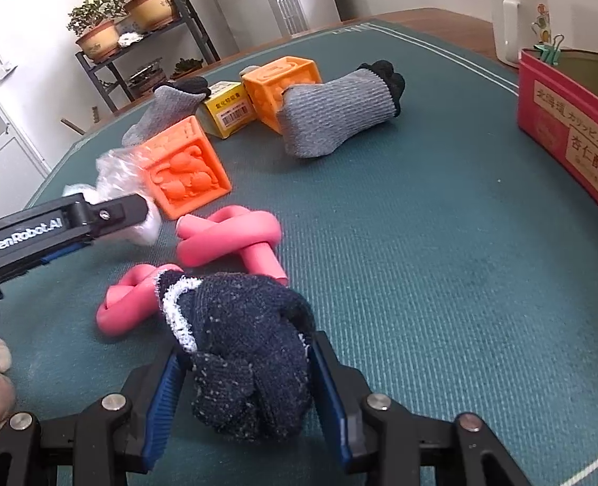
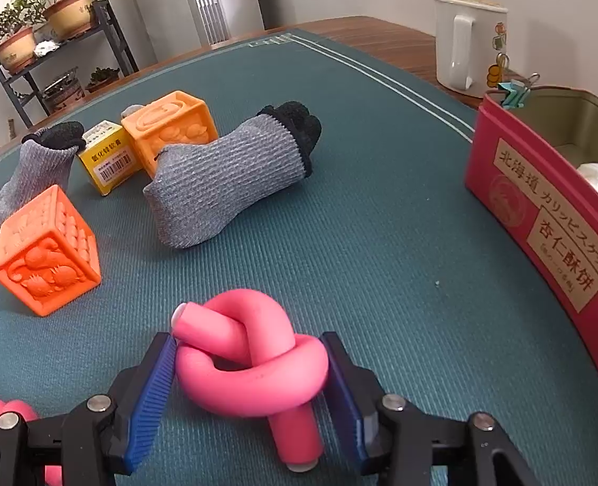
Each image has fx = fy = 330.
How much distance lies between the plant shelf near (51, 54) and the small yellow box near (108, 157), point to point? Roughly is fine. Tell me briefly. About 1365 mm.
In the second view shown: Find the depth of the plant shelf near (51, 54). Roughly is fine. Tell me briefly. Somewhere near 919 mm.
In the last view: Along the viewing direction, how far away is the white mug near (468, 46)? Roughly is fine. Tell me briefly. 227 mm, roughly.
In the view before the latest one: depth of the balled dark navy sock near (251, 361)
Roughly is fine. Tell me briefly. 89 mm from the camera.
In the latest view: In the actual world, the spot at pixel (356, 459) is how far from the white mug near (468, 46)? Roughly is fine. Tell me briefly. Roughly 316 mm in a straight line.
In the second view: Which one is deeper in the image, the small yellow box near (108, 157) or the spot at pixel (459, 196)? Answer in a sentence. I think the small yellow box near (108, 157).
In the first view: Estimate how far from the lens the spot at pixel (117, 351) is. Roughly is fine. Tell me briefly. 159 mm.
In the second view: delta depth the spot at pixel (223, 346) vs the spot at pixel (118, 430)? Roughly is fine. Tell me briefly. 47 mm more distance.
